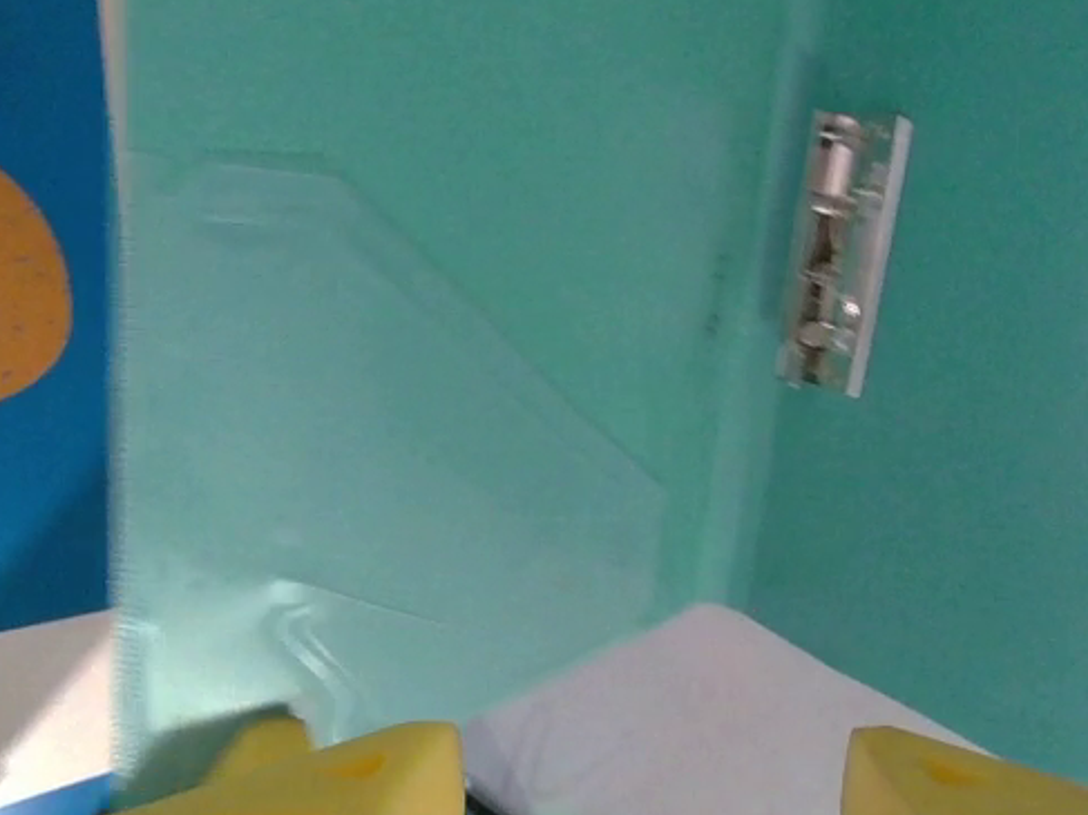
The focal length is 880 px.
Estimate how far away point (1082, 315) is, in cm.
25.9
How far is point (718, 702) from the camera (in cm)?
39.1
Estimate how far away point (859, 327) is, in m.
0.314
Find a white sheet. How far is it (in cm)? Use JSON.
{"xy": [691, 731], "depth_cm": 40.6}
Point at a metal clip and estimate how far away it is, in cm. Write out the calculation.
Location: (845, 251)
Edges: (818, 386), (863, 127)
Size in pixels = √((863 − 818)² + (386 − 127)²) = 263 px
True size ≈ 9.3 cm
Distance = focal length × true size ÷ size in pixels = 880 × 9.3 ÷ 263 = 31.1 cm
